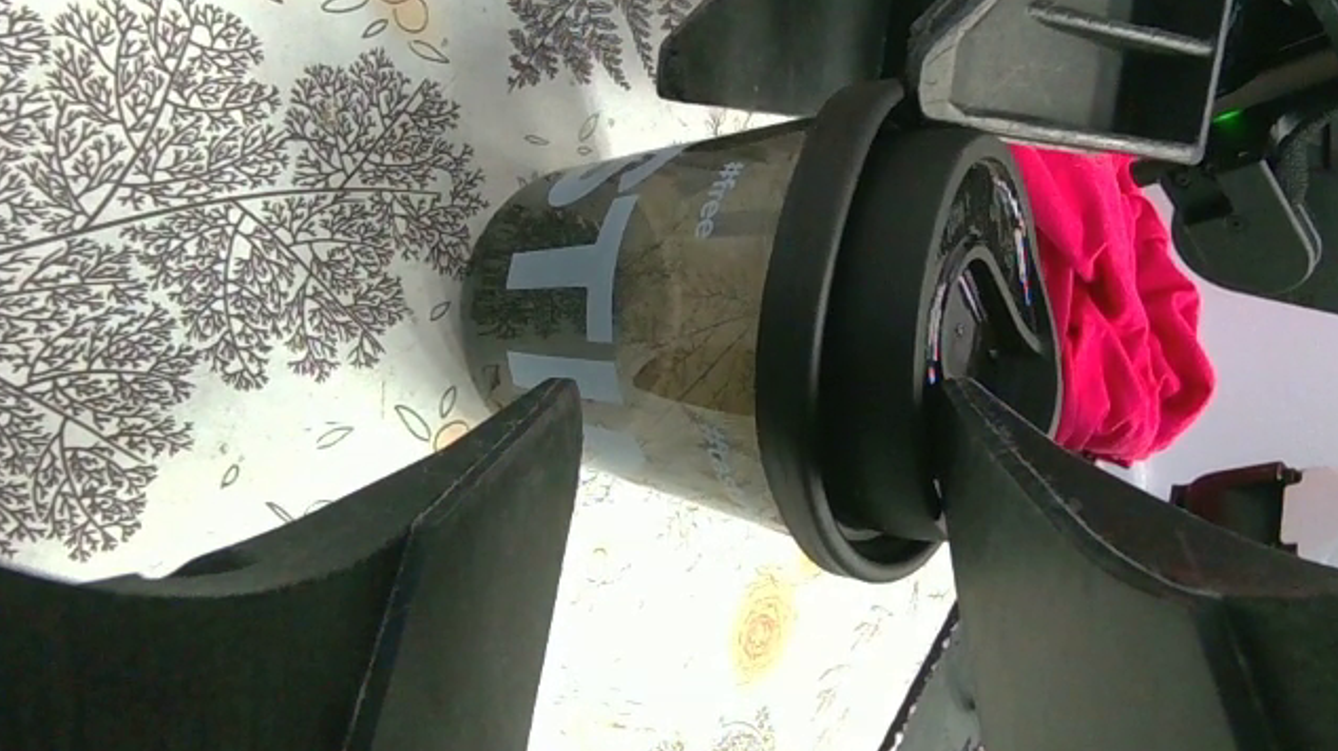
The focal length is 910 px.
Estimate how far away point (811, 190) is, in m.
0.136
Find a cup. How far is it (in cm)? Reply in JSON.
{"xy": [756, 279], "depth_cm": 13.8}
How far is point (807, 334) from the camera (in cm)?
13.0
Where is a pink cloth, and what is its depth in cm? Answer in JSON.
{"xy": [1123, 294], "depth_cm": 52.3}
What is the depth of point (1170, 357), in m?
0.559
